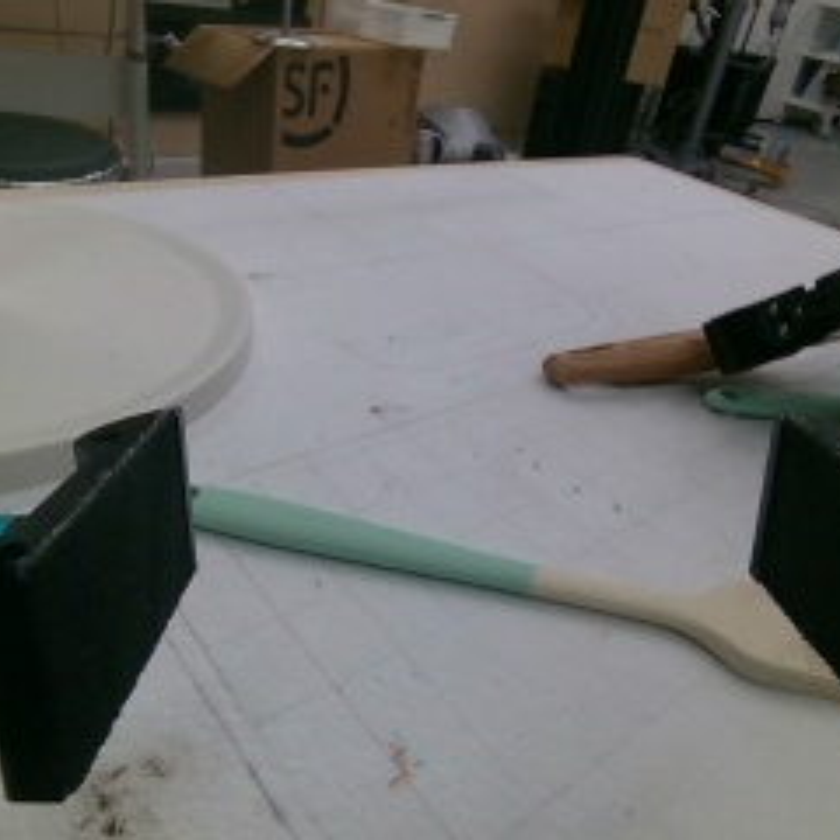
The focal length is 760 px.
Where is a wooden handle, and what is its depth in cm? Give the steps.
Location: (652, 358)
Edge pixels: (548, 376), (707, 351)
Apparent size = √((707 - 548)² + (376 - 351)²) = 161 px
Physical size ≈ 6.9 cm
Depth = focal length · physical size / apparent size = 760 · 6.9 / 161 = 32.6 cm
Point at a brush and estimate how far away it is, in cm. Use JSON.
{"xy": [726, 617], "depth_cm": 20.2}
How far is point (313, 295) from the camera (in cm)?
35.0
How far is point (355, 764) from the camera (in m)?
0.159
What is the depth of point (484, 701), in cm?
17.7
